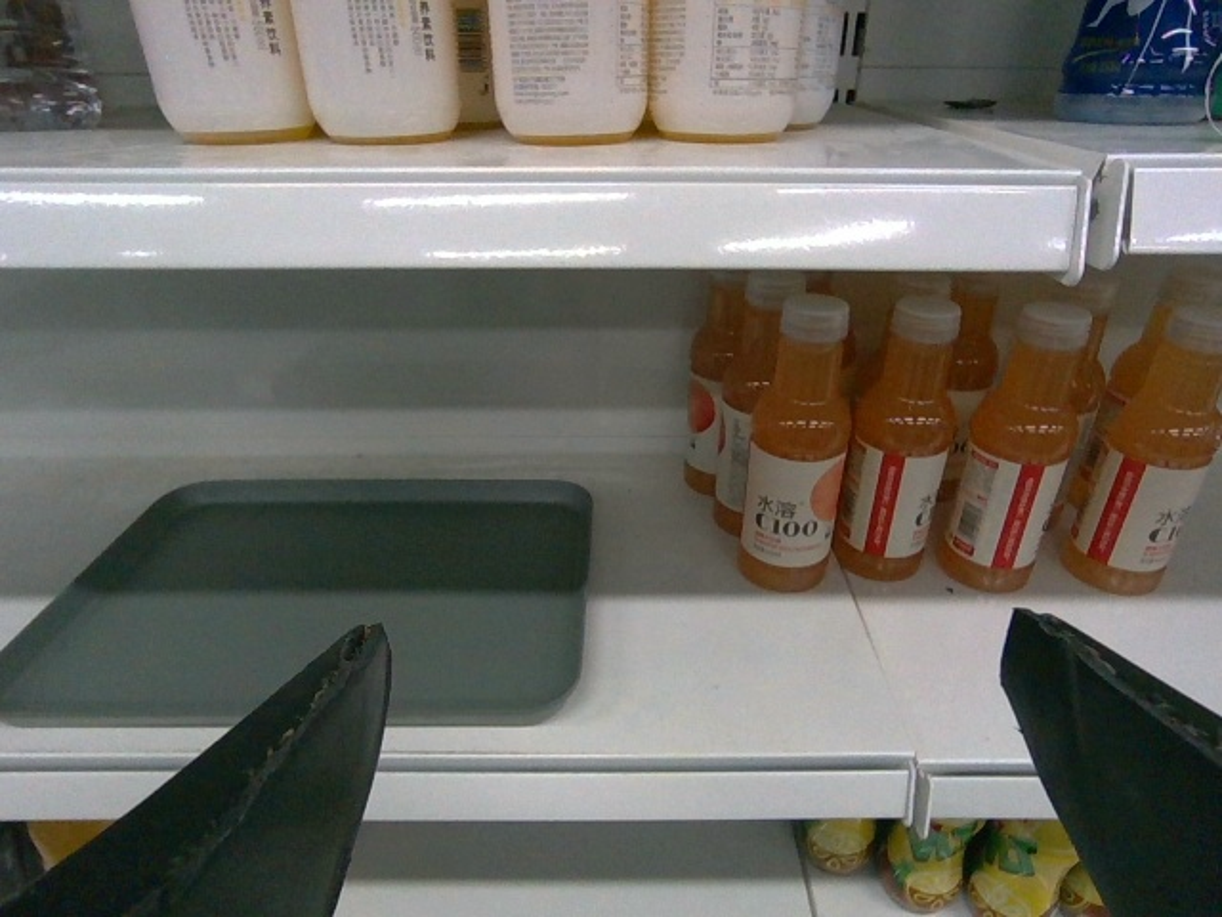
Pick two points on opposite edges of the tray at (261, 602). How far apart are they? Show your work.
Real size ≈ 34.9 cm
Edges: (52, 602), (583, 602)
Size in pixels = 583 - 52 = 531 px
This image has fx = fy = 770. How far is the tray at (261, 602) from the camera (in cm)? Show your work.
Distance = focal length · real size / size in pixels = 770 · 34.9 / 531 = 50.6 cm
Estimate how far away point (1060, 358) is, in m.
0.471
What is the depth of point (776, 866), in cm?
65.4
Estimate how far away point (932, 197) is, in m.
0.261
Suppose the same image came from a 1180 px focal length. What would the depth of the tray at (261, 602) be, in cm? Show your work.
Distance = focal length · real size / size in pixels = 1180 · 34.9 / 531 = 77.6 cm
